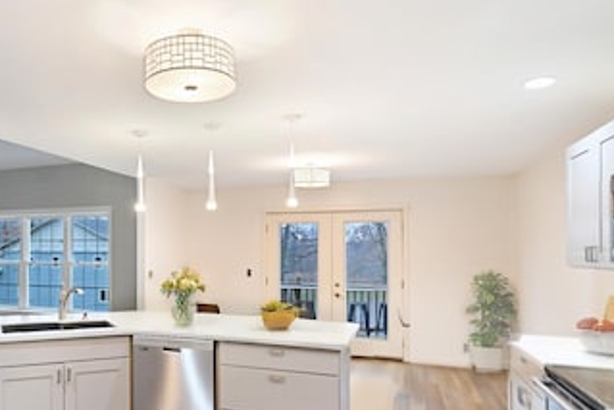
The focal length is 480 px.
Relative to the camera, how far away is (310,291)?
6.75 metres

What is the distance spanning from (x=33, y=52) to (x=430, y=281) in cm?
552

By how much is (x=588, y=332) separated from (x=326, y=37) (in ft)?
7.33

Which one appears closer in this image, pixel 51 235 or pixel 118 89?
pixel 118 89

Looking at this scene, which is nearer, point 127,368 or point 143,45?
point 143,45

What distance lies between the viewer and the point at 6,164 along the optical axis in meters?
6.23

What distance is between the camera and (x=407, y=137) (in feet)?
14.0

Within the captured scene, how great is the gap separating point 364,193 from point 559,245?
2373mm

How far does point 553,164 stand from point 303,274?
10.3 ft

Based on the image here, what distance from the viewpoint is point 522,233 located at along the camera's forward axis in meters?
6.12

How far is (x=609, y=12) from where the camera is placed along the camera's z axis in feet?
7.36

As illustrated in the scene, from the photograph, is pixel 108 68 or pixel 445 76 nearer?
pixel 108 68

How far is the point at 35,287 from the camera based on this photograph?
6.38 metres

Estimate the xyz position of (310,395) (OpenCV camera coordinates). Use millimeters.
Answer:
(-4, 1167, 2924)

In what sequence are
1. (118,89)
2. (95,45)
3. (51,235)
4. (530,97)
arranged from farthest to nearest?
(51,235)
(530,97)
(118,89)
(95,45)

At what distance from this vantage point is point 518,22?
2258 mm

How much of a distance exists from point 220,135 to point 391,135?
54.4 inches

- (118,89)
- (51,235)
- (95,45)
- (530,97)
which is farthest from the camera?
(51,235)

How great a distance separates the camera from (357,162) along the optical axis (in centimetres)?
531

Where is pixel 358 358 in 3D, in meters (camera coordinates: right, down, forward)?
(0.61, 2.07, 6.56)

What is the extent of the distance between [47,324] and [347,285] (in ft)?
14.1

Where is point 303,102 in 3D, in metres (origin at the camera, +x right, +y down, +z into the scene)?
(-0.07, -0.64, 3.16)

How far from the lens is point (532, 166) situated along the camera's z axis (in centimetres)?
581
